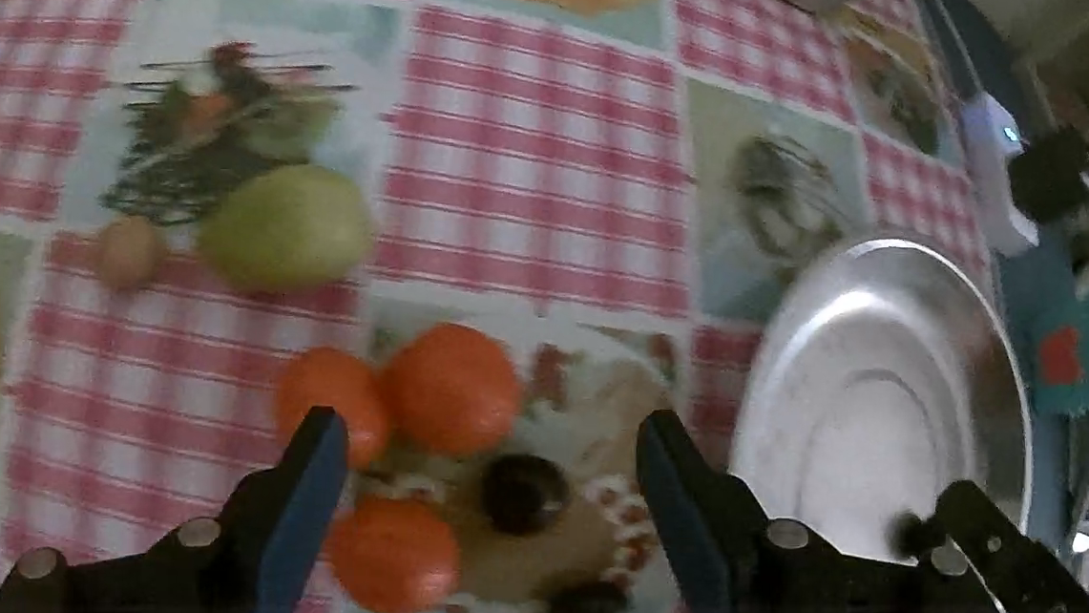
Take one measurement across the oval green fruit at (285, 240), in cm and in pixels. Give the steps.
Real span ≈ 3.5 cm
Endpoints: (265, 172), (300, 289)
Apparent span = √((300 − 265)² + (289 − 172)²) = 122 px
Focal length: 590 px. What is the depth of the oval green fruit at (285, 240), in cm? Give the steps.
Distance from the camera = focal length × real span ÷ apparent span = 590 × 3.5 ÷ 122 = 16.9 cm
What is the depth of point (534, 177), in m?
0.216
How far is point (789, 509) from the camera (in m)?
0.199
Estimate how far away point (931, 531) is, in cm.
19.5
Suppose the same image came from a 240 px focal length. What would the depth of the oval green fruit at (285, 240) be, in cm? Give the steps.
Distance from the camera = focal length × real span ÷ apparent span = 240 × 3.5 ÷ 122 = 6.9 cm
